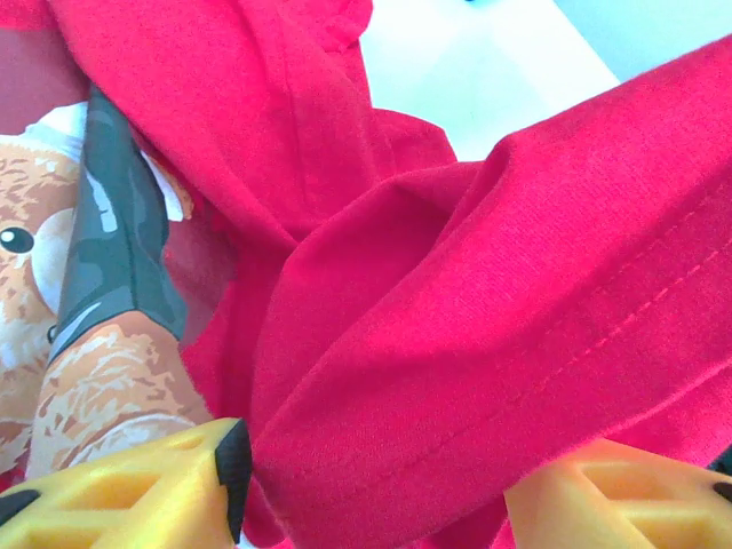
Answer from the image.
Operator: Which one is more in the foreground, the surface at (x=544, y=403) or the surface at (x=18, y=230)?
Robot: The surface at (x=544, y=403).
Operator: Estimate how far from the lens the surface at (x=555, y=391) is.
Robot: 2.7 inches.
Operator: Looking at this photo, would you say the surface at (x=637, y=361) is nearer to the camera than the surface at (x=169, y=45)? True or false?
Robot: True.
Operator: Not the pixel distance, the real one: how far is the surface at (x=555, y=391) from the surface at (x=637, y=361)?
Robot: 0.5 inches.
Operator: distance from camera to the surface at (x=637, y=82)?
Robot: 2.7 inches.
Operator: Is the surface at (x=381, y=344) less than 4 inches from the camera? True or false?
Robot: True.
